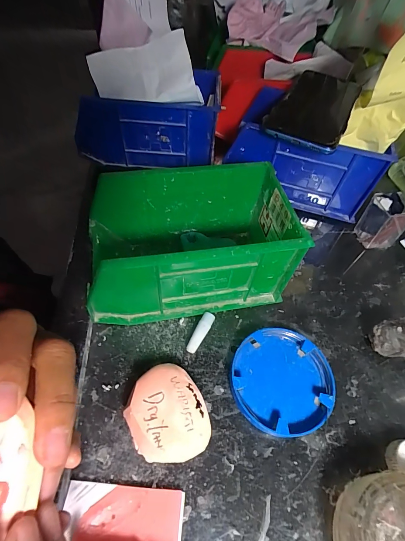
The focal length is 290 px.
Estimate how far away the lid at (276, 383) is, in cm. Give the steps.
Opposite edges: (283, 328), (283, 438)
Real size ≈ 8.9 cm
Size in pixels = 438 - 328 = 110 px
Depth = focal length · real size / size in pixels = 290 · 8.9 / 110 = 23.5 cm
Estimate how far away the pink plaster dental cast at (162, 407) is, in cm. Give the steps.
Opposite edges: (167, 363), (167, 463)
Real size ≈ 7.2 cm
Size in pixels = 463 - 363 = 100 px
Depth = focal length · real size / size in pixels = 290 · 7.2 / 100 = 20.9 cm
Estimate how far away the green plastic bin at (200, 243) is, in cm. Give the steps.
Opposite edges: (92, 259), (314, 242)
Real size ≈ 19.9 cm
Size in pixels = √((314 - 92)² + (259 - 242)²) = 223 px
Depth = focal length · real size / size in pixels = 290 · 19.9 / 223 = 25.9 cm
